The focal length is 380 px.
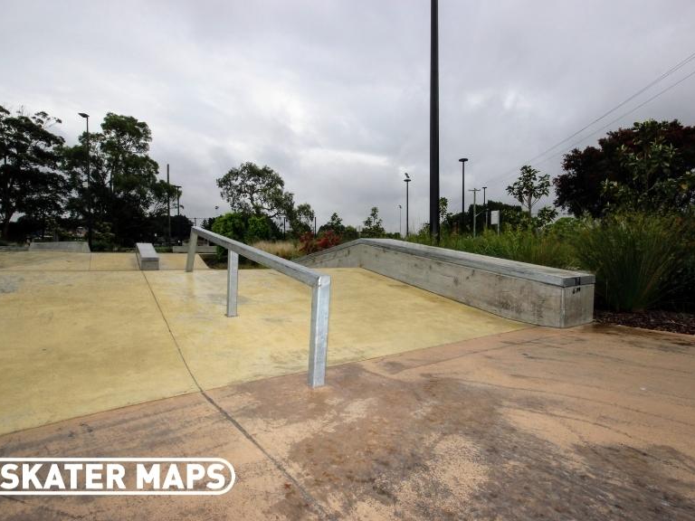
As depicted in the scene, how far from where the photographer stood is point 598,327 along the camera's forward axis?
4020 mm

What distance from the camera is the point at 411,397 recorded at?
222 cm

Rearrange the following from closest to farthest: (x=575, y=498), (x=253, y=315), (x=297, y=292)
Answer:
(x=575, y=498), (x=253, y=315), (x=297, y=292)

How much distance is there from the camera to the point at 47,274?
17.7 feet

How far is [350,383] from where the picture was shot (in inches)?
96.5

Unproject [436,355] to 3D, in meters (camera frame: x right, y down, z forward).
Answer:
(0.73, 0.78, 3.05)

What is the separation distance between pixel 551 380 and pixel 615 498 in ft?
3.92

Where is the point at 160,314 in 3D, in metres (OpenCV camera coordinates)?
(-1.92, 0.56, 3.93)

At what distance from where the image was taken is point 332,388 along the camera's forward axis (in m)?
2.36

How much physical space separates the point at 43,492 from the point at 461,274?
4634 millimetres

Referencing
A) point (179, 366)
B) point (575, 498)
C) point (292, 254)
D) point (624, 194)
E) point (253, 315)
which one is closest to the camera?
point (575, 498)

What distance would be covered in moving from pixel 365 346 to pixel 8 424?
7.47 feet

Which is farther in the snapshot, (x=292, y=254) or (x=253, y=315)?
(x=292, y=254)

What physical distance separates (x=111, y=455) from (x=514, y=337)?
10.9 ft

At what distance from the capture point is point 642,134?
7.56 meters

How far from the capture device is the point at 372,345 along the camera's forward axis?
131 inches

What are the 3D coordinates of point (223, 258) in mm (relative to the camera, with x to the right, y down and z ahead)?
(-4122, -71, 12720)

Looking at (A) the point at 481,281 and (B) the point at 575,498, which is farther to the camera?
(A) the point at 481,281

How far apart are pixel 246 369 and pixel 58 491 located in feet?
4.30

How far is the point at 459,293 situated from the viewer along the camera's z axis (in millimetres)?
5143

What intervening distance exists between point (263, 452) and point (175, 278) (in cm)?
481

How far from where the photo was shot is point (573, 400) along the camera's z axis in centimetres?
216

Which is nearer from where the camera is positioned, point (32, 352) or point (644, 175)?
point (32, 352)
